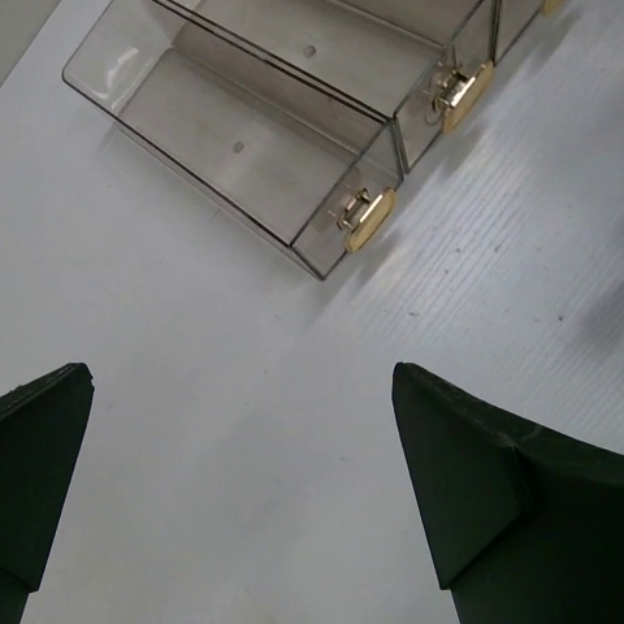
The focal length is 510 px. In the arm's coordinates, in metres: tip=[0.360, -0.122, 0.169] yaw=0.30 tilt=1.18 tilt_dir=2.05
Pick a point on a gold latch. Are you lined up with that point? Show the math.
Gold latch: at (463, 90)
Where the gripper would land, going straight down: (355, 411)
Offset right in the image ≈ 0.075 m
Offset up in the image ≈ 0.154 m
Image right, in the arm's axes = (cos(yaw), sin(yaw)) = (cos(0.30), sin(0.30)) = (0.955, 0.296)
Image up, in the arm's axes = (-sin(yaw), cos(yaw)) = (-0.296, 0.955)
Move = offset right * image right + offset up * image up = 0.075 * (0.955, 0.296) + 0.154 * (-0.296, 0.955) = (0.026, 0.169) m
New position = tip + move = (0.360, -0.122) + (0.026, 0.169) = (0.386, 0.047) m
Length of the move = sqrt(0.026^2 + 0.169^2) = 0.171 m
Lined up (within 0.02 m)? 0.171 >= 0.02, so no
